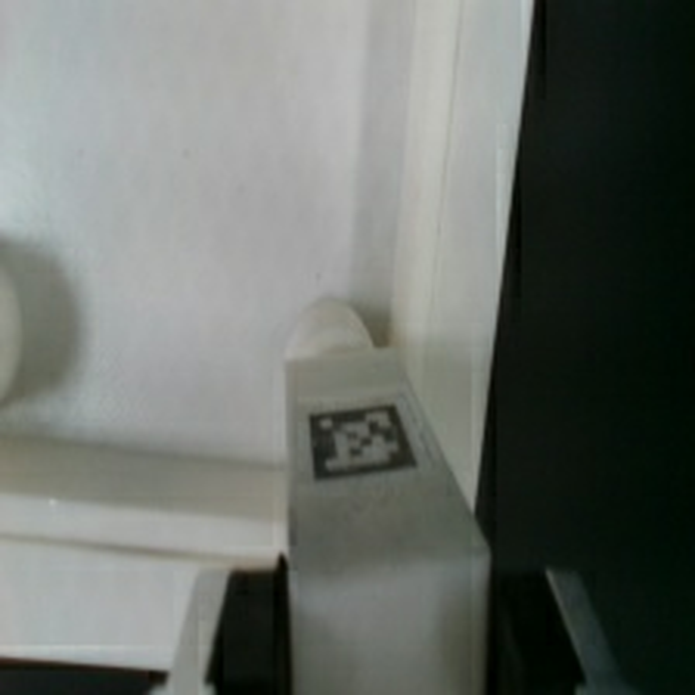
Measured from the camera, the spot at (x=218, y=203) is 16 cm away.
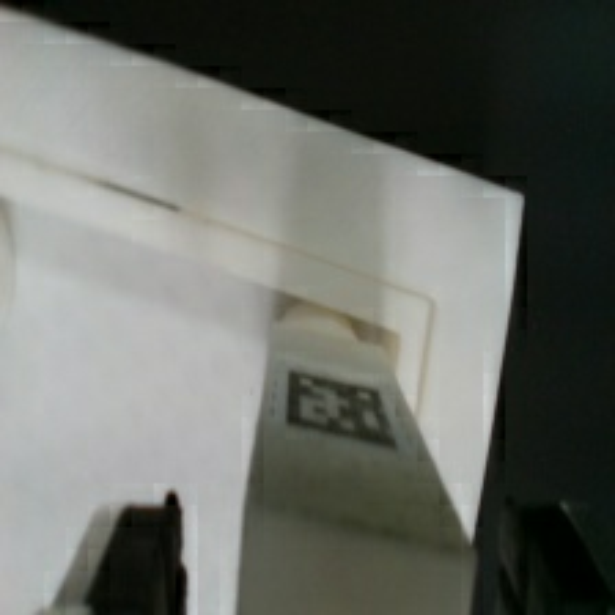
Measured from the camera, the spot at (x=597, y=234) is 15 cm away.
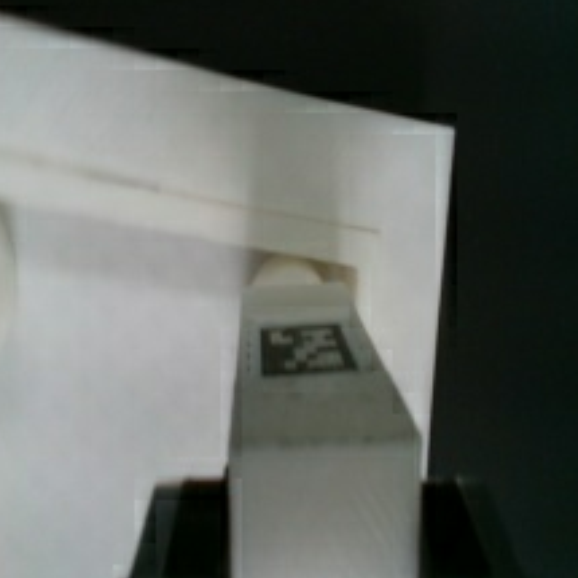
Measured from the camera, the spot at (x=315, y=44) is 15 cm away.
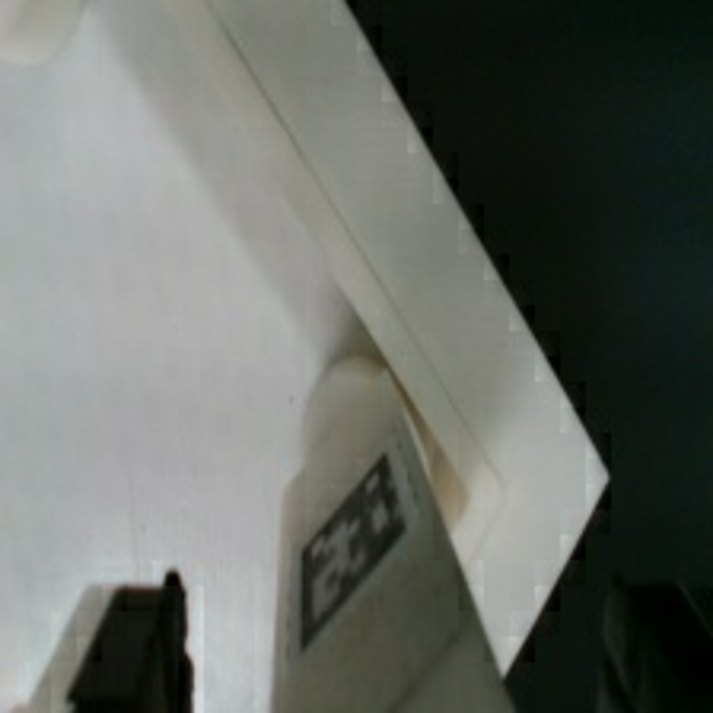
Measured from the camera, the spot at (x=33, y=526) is 14 cm away.
